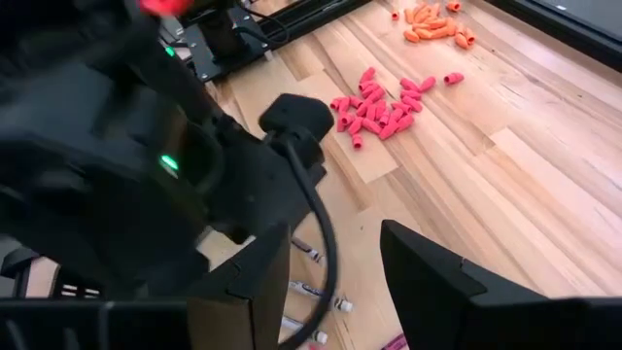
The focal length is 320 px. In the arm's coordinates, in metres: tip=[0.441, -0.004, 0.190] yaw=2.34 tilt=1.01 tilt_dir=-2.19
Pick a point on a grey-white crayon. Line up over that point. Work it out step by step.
Grey-white crayon: pixel (303, 288)
Spot straight below the gripper: (386, 332)
Gap right in the image ≈ -0.071 m
Gap up in the image ≈ 0.041 m
Image right, in the arm's axes = (cos(yaw), sin(yaw)) = (cos(2.34), sin(2.34)) = (-0.696, 0.718)
Image up, in the arm's axes = (-sin(yaw), cos(yaw)) = (-0.718, -0.696)
Move = gap right × image right + gap up × image up = -0.071 × (-0.696, 0.718) + 0.041 × (-0.718, -0.696) = (0.020, -0.080) m
Target = tip + move = (0.441, -0.004) + (0.020, -0.080) = (0.461, -0.084) m
Distance to move = √(0.020² + (-0.080)²) = 0.082 m
Lined up already (within 0.02 m)? 0.082 ≥ 0.02, so no
